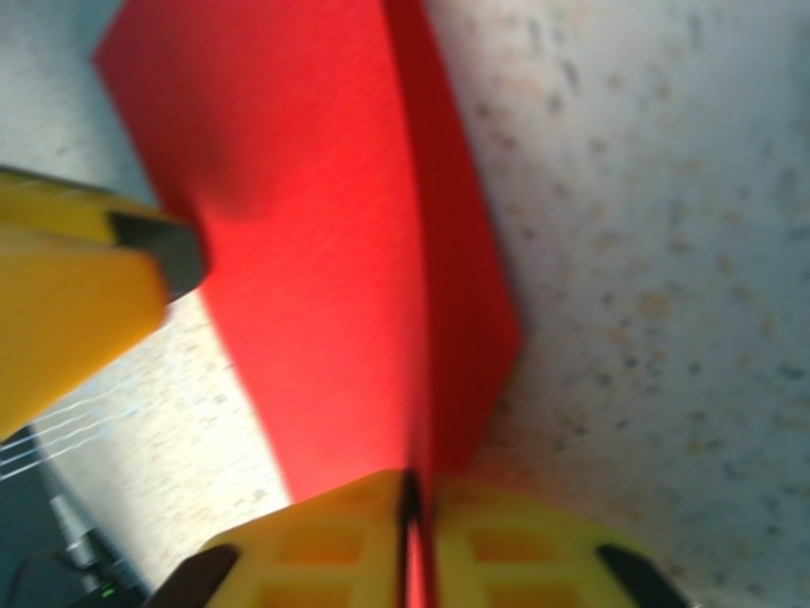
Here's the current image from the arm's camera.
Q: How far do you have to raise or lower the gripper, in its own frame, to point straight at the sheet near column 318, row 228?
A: up by 4.2 cm
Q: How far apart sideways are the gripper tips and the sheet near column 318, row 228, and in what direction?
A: left by 2.0 cm
